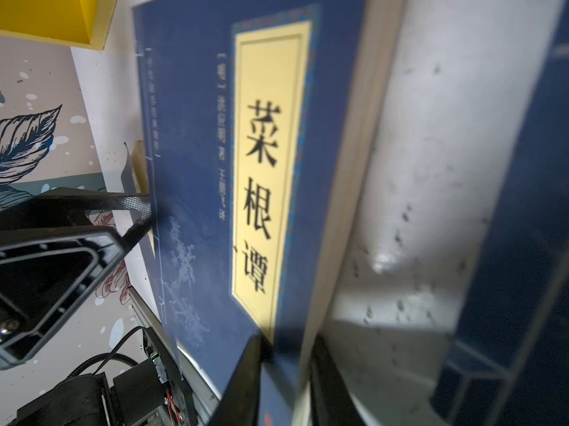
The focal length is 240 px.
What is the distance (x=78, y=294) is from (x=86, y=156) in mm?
563

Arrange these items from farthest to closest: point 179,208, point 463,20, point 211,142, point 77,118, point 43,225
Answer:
point 77,118 → point 43,225 → point 179,208 → point 211,142 → point 463,20

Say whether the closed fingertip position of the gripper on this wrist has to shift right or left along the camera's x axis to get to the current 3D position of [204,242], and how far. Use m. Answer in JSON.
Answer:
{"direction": "left", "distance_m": 0.039}

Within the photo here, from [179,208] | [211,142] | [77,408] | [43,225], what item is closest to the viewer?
[211,142]

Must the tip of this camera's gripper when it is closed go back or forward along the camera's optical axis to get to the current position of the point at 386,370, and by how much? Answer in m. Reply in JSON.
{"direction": "back", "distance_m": 0.020}

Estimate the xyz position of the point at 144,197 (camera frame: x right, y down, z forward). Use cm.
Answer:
(-9.3, -1.0, 15.9)

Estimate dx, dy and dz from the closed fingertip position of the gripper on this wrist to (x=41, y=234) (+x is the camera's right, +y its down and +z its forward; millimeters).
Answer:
(-115, -40, 20)

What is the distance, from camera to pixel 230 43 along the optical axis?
73 millimetres

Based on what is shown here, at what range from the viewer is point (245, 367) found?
0.248 ft

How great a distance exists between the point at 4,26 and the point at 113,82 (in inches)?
3.20

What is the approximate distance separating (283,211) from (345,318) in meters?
0.042

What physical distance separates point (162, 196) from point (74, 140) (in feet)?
1.858

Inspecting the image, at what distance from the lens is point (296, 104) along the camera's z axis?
0.061 meters

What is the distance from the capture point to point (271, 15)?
0.060 meters

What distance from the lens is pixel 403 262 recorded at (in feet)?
0.208

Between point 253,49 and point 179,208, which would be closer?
point 253,49

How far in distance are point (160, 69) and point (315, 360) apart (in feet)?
0.429

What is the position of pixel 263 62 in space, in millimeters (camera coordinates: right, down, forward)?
(-6, -39, 65)

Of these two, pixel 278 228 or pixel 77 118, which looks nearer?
pixel 278 228

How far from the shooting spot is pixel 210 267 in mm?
120

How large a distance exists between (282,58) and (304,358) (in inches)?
3.49

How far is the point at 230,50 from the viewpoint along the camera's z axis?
0.074 metres

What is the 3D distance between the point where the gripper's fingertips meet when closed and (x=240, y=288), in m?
0.027

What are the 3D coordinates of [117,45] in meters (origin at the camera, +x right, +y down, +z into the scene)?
(-0.156, -0.147, 0.223)

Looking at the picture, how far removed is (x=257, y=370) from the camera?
0.079 meters

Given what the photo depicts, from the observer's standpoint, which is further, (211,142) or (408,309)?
(211,142)

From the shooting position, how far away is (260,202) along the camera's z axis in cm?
8.0
